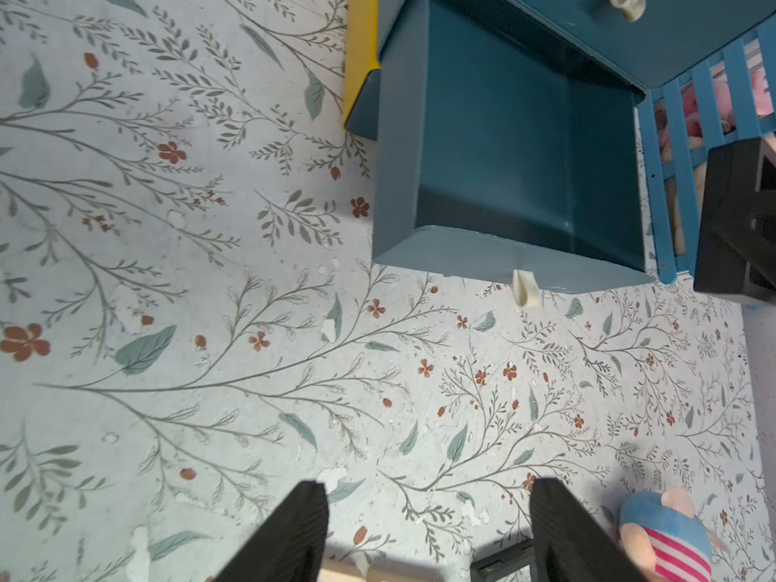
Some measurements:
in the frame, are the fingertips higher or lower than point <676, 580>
Higher
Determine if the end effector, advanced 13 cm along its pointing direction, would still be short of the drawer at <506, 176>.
Yes
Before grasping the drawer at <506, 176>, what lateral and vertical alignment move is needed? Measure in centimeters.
Right: 5.1 cm, up: 4.4 cm
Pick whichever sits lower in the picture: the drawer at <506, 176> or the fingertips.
The fingertips
